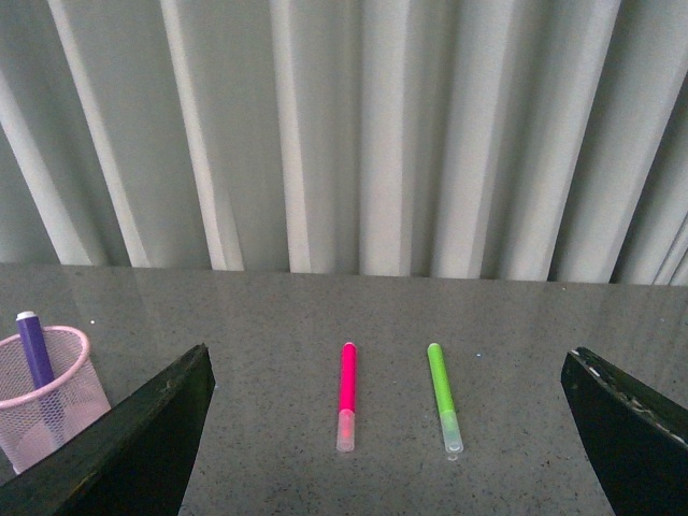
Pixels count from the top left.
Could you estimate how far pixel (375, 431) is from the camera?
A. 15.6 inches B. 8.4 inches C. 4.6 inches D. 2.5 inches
A. 15.6 inches
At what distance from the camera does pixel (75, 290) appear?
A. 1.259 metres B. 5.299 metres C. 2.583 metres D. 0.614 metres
D. 0.614 metres
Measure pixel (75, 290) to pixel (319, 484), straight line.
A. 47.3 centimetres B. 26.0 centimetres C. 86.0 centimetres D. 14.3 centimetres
A. 47.3 centimetres
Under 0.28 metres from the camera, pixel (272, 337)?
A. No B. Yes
A. No
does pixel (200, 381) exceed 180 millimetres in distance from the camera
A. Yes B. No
B. No
